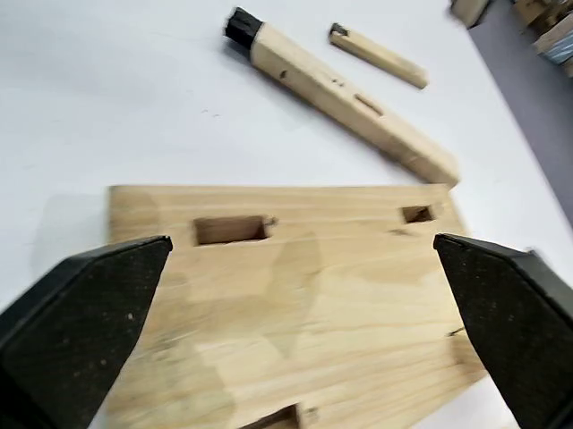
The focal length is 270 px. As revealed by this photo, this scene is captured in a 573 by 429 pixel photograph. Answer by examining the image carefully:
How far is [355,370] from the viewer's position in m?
0.133

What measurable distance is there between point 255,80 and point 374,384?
22.9 centimetres

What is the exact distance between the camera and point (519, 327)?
62mm

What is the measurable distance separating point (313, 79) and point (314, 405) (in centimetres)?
22.1

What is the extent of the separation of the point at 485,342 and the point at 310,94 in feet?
0.704

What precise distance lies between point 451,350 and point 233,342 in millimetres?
133

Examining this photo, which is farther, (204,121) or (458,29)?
(458,29)

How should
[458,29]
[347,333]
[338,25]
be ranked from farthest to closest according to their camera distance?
[458,29] → [338,25] → [347,333]

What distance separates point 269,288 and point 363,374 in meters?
0.063

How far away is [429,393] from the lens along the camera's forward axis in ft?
0.480

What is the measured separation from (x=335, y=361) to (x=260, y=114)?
178 mm

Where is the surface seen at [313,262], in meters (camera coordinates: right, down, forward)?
(0.010, 0.019, 0.149)

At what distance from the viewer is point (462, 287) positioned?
85mm

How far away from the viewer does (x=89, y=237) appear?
0.133 m

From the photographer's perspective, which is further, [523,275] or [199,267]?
[199,267]

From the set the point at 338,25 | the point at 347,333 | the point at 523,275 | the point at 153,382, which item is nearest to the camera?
the point at 523,275

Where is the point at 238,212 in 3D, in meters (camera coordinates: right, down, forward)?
(-0.031, -0.009, 0.146)

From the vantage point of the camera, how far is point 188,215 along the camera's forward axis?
0.134 metres

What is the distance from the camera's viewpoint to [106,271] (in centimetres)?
6.7

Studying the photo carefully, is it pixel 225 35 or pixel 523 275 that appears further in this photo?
pixel 225 35

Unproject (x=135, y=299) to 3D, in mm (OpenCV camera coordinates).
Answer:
(-46, 21, 79)

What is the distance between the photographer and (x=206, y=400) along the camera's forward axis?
0.106 meters

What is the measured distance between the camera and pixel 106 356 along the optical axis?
0.066 m
